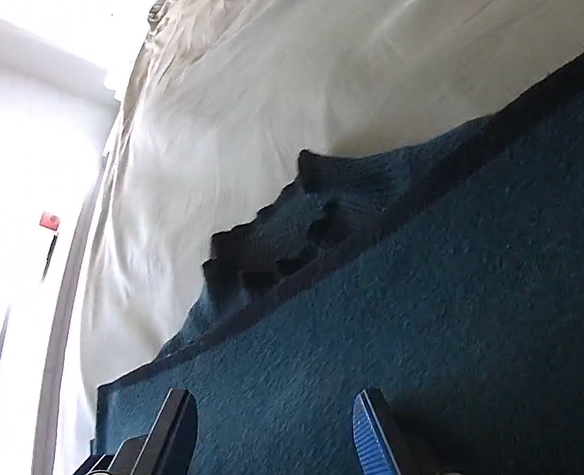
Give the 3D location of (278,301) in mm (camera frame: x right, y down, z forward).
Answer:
(-7, 31, 207)

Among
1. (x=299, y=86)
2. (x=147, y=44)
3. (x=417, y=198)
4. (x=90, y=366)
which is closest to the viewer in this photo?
(x=417, y=198)

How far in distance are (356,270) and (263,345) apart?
63mm

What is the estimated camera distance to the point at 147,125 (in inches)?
26.07

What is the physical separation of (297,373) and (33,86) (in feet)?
7.312

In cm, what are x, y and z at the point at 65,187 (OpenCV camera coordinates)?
(-116.9, -29.0, 201.4)

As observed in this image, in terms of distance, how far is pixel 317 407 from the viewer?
16.1cm

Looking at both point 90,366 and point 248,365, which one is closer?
point 248,365

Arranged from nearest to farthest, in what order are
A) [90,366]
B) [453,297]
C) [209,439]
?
1. [453,297]
2. [209,439]
3. [90,366]

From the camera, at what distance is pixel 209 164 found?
14.35 inches

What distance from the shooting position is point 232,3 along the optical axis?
63.4 cm

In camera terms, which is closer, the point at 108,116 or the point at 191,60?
the point at 191,60

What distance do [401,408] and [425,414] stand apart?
0.010 meters

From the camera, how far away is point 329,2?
307 millimetres

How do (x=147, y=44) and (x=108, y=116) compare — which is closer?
(x=147, y=44)

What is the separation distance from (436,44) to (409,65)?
17 mm

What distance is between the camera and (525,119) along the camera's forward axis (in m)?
0.128

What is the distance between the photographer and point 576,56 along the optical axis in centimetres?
12.3

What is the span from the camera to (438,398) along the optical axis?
12.2 centimetres

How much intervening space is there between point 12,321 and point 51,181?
85.7 centimetres

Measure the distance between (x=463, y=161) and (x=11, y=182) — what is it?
2394 mm

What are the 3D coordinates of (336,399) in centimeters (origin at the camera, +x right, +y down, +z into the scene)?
(1.7, 6.1, 15.5)

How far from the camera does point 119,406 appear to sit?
0.314 m
